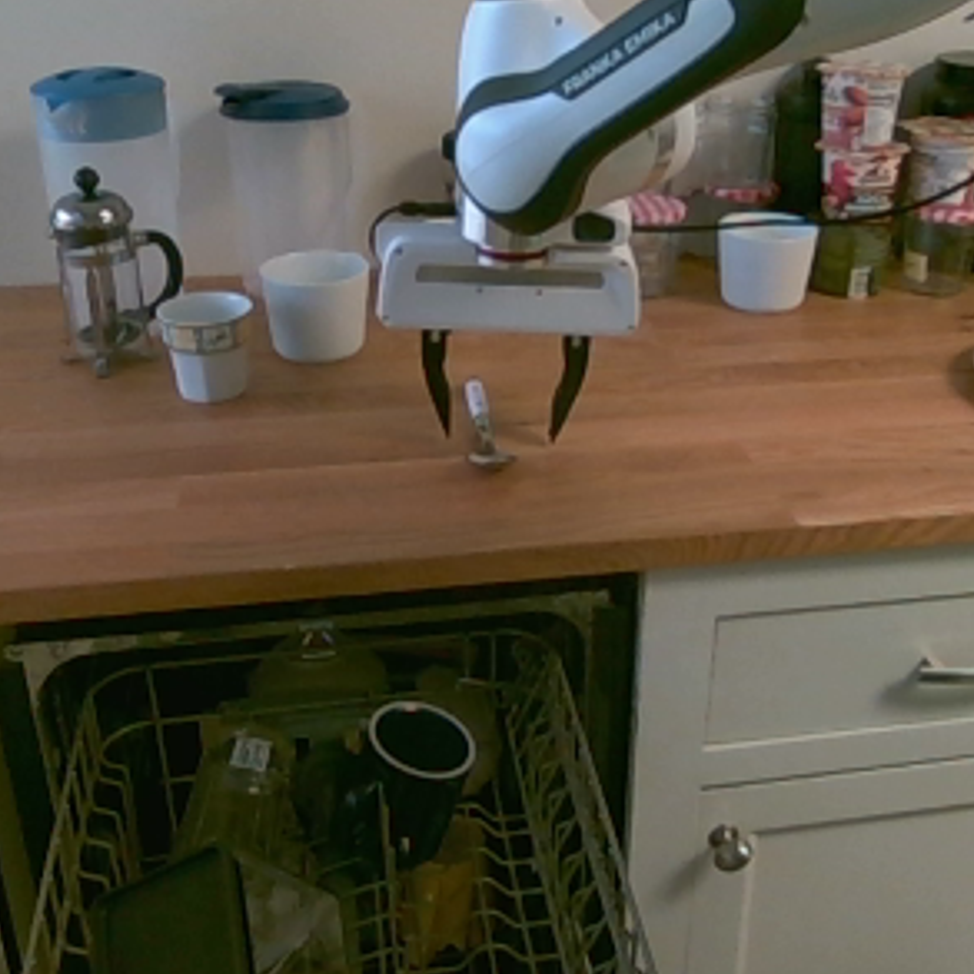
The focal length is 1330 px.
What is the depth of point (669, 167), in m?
0.89
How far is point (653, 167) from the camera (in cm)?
86.9
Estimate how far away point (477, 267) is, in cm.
99.7
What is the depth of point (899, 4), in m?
0.70
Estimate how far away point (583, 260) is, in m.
0.98
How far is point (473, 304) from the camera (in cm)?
100.8
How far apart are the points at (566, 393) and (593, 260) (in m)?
0.12
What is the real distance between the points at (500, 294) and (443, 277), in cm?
4.4
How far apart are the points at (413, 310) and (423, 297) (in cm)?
1.3
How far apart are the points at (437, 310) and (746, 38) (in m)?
0.37
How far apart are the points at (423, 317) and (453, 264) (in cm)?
4.8
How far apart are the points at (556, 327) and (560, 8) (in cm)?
24.1
